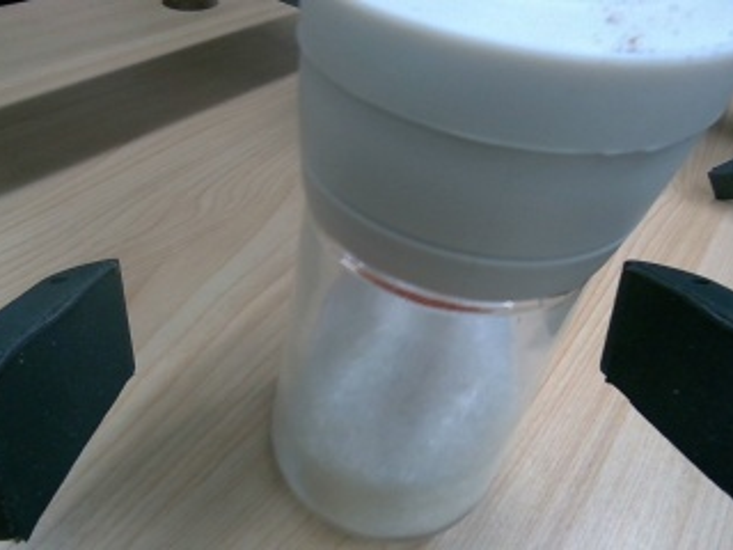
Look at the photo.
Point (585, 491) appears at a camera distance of 0.162 m.
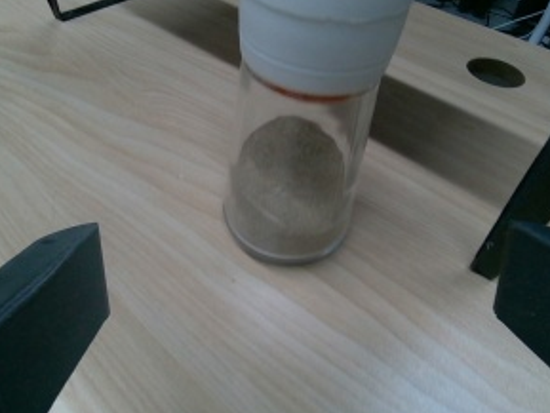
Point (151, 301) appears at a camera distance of 0.194 m.
